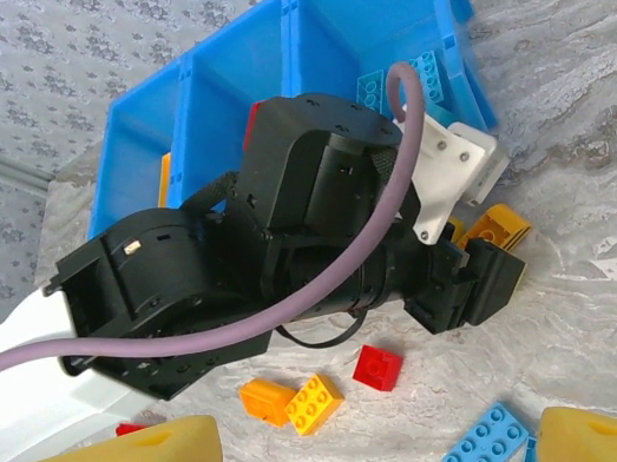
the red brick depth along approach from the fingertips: 0.247 m
